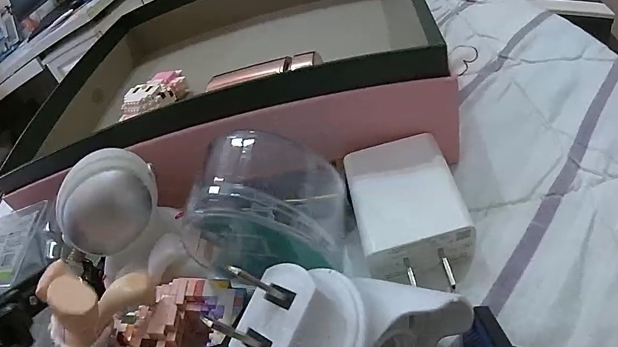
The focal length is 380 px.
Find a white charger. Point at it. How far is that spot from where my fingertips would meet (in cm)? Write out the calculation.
Where the fingertips would meet: pixel (367, 323), depth ≈ 12.9 cm
White charger: pixel (410, 211), depth ≈ 13.1 cm
Forward = object depth - fingertip depth = 13.1 - 12.9 = 0.2 cm
Right of the fingertips ≈ 1.5 cm
Down from the fingertips ≈ -3.9 cm
Distance = √(forward² + right² + down²) = √(0.2² + 1.5² + (-3.9)²) = 4.2 cm
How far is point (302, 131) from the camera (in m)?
0.149
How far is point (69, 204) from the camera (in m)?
0.117
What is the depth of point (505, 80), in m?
0.194
